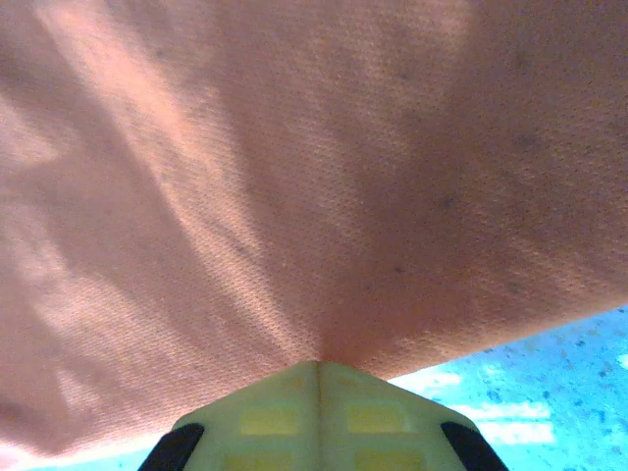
How far is the cloth at (x=294, y=167) from where the picture was taken? Answer: Around 10.8cm.
The point at (x=478, y=158): less than 20cm from camera? Answer: Yes.
Where along the depth axis is the point at (x=472, y=367), counting from the camera? Answer: Around 10.2cm.
